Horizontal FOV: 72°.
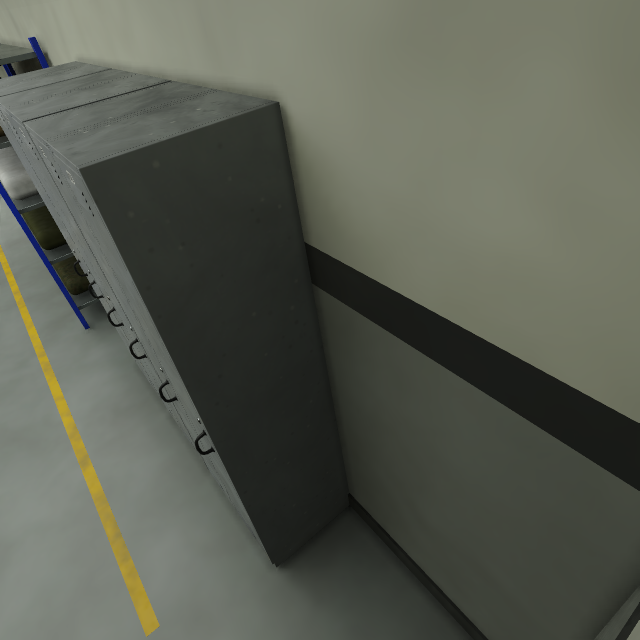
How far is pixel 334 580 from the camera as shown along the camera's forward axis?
6.155 ft

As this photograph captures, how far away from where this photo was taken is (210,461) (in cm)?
185.6

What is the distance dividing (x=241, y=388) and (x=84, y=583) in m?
1.473

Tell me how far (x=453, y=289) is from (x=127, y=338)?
2020 mm

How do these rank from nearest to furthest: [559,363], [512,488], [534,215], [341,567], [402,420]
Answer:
[534,215]
[559,363]
[512,488]
[402,420]
[341,567]

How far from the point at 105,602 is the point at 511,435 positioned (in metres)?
1.955

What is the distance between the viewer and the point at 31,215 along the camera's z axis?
138.99 inches

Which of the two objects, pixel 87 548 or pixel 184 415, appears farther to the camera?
pixel 87 548

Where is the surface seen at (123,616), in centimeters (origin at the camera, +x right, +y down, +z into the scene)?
(-83.7, 126.3, 188.0)

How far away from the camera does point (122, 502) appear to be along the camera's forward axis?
2299 mm

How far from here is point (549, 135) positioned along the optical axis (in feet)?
1.838

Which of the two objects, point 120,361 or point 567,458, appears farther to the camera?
point 120,361

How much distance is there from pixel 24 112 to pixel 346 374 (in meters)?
1.254

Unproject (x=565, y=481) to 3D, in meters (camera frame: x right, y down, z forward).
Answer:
(0.472, 0.311, 0.849)

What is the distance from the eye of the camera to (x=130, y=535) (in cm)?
215.4

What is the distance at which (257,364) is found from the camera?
1.313m

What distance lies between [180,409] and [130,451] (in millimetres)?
1026

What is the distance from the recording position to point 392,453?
1443mm

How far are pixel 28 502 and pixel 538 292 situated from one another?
9.014ft

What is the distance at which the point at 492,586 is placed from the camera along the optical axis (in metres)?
1.332

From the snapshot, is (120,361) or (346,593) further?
(120,361)

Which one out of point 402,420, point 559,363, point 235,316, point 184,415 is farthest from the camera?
point 184,415

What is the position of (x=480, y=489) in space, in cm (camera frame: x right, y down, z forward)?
(40.5, 42.8, 111.4)
